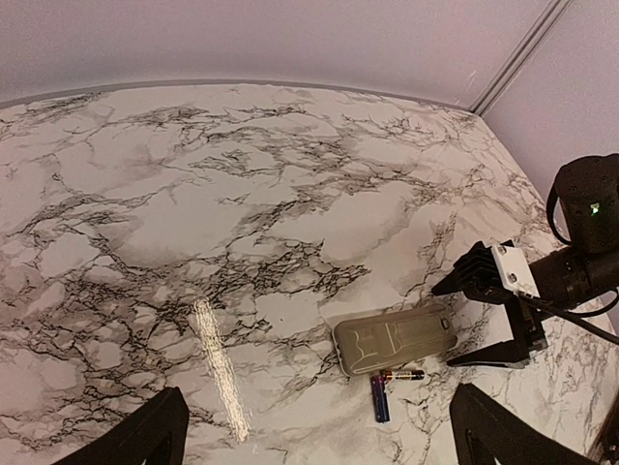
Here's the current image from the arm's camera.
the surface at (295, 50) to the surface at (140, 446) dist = 53 cm
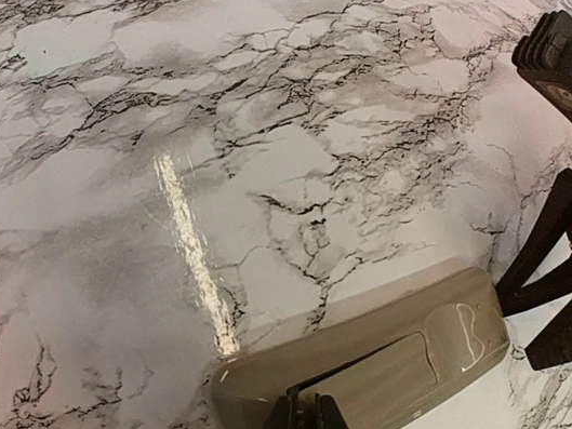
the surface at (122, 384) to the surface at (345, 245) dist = 11 cm
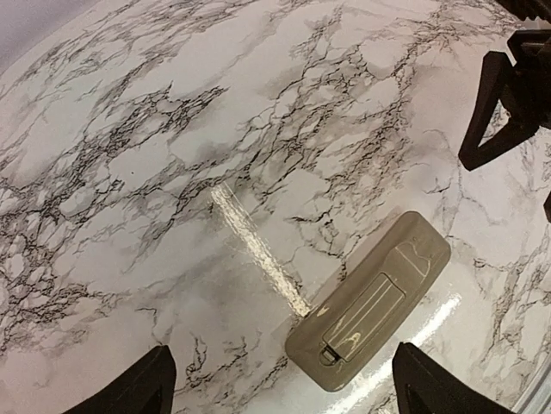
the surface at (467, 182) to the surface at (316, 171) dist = 14 cm
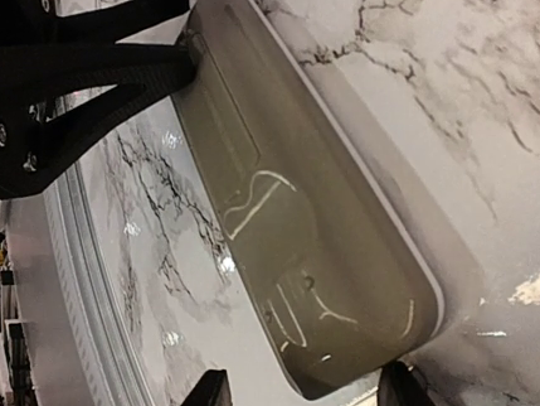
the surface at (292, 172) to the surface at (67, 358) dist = 38 cm
